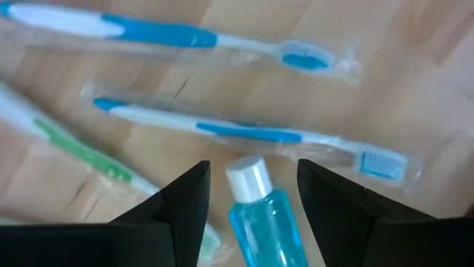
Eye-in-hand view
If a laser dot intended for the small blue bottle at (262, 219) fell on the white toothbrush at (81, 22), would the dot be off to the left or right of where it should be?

left

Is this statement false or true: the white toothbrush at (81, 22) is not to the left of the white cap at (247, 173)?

false

